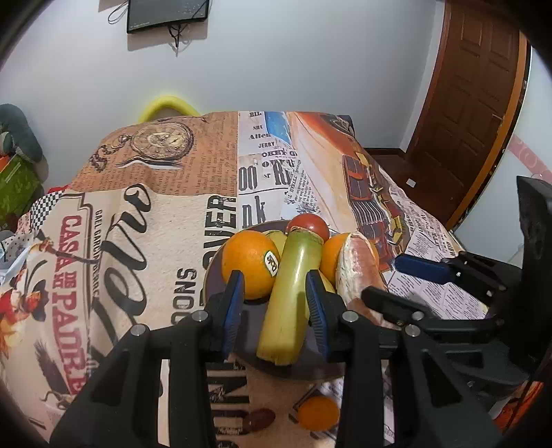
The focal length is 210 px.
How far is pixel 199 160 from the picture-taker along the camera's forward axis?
34.7cm

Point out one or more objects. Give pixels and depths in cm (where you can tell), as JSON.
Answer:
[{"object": "small orange", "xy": [318, 410]}, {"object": "dark plate", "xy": [311, 370], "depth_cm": 14.0}, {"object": "tomato", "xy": [308, 225]}, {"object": "worktop", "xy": [138, 224], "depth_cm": 22.7}]

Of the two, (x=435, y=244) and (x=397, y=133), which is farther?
(x=397, y=133)

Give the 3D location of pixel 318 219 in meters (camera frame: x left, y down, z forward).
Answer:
(-0.047, -0.003, 0.233)

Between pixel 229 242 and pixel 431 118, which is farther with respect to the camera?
pixel 431 118

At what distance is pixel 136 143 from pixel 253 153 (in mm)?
223

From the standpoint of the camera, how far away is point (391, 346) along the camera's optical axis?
0.061 metres

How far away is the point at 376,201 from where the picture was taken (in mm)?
338

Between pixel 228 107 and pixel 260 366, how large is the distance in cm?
121.8

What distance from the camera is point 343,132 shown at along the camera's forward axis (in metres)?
0.456

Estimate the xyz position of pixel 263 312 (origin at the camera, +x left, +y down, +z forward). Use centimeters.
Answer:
(1.2, 8.5, 18.6)

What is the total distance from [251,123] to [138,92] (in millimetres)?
851

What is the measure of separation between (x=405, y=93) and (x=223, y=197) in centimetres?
196.2

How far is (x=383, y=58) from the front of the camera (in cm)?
106.9

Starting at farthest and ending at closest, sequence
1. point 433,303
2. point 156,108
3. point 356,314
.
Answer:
point 156,108 → point 433,303 → point 356,314

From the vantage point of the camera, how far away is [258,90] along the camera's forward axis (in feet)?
3.408

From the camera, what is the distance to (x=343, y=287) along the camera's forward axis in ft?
0.542

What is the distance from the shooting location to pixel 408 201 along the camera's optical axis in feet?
1.165
